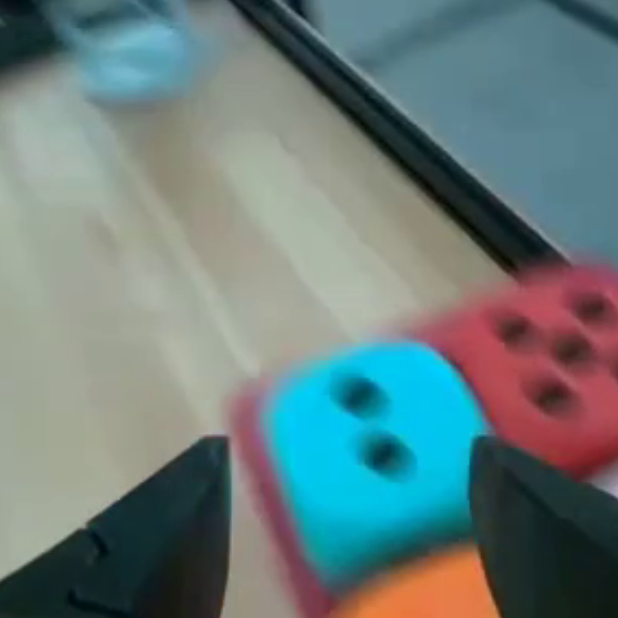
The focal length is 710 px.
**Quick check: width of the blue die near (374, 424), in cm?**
7.7 cm.

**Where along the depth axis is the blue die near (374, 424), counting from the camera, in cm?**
26.1 cm.

